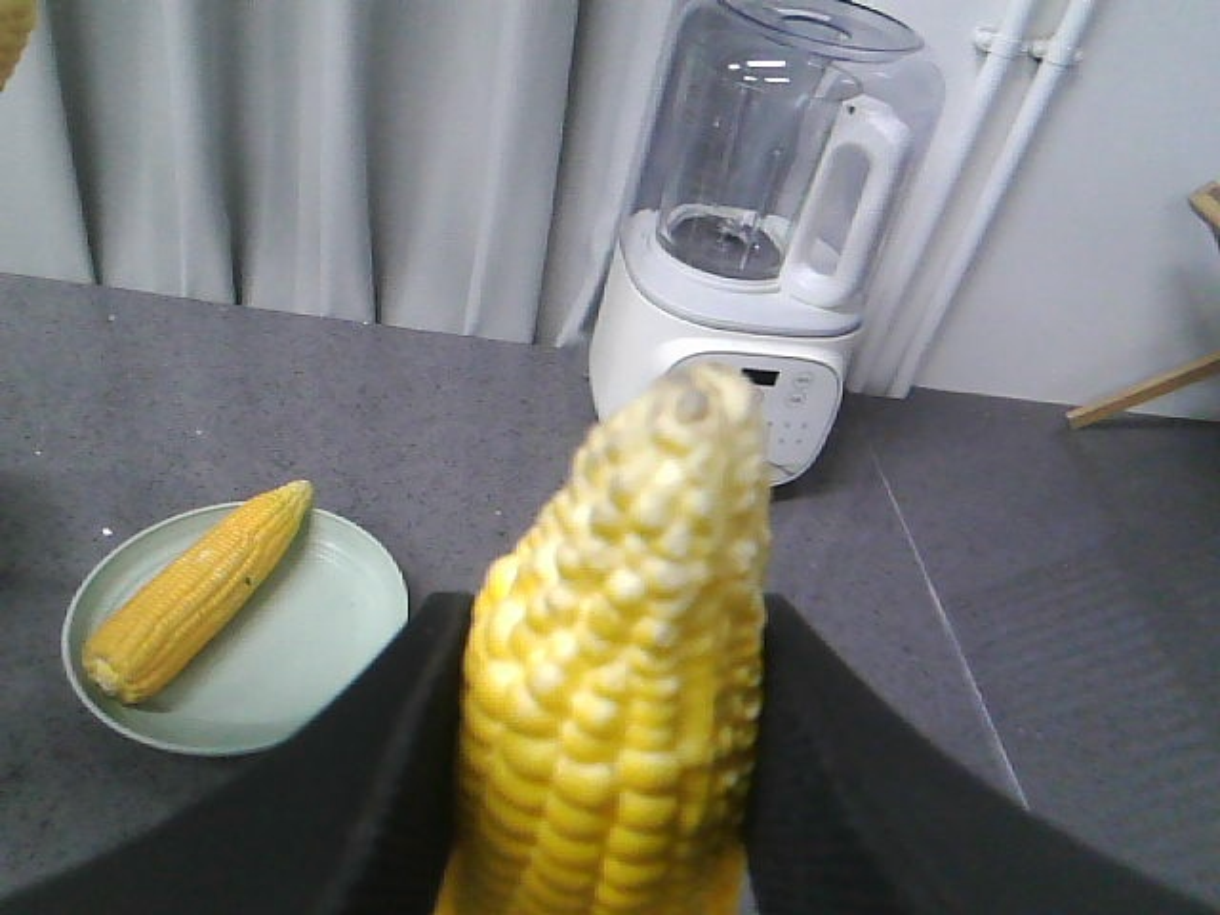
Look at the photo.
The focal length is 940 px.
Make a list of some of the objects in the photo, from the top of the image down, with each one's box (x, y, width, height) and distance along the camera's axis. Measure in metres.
1. white blender: [589, 0, 355, 484]; 0.754 m
2. gray curtain: [0, 0, 677, 343]; 0.830 m
3. wooden stick: [1066, 351, 154, 78]; 0.941 m
4. pale green plate: [61, 503, 347, 252]; 0.616 m

